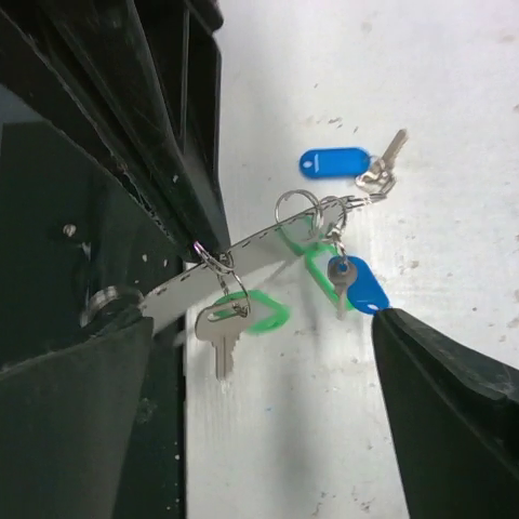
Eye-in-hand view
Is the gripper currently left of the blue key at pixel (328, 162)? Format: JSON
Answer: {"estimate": true}
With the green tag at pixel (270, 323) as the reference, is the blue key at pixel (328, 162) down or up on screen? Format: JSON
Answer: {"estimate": "up"}
